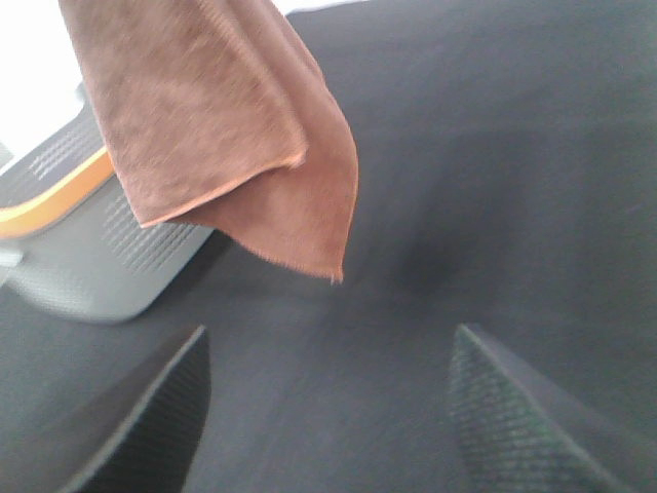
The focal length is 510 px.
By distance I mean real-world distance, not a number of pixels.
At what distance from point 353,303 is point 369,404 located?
7.5cm

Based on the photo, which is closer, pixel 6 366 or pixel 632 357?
pixel 632 357

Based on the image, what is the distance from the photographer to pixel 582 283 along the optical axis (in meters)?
0.305

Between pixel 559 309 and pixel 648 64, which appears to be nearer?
pixel 559 309

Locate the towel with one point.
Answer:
(206,134)

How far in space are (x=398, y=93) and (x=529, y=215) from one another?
23.3 cm

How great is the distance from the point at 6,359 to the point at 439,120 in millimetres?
432

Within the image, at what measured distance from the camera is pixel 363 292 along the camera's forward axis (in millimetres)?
357

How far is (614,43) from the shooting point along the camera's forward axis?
47.7 cm

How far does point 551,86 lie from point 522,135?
7.2cm

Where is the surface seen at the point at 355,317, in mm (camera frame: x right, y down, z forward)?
(18, 60, 344)

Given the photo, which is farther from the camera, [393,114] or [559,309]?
[393,114]

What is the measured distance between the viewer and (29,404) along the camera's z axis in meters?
0.394

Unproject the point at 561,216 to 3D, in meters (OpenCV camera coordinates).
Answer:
(0.156, -0.009, 0.347)

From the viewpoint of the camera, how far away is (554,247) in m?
0.330

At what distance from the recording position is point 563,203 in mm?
354

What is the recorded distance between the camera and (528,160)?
1.305 ft

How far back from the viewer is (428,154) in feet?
1.462
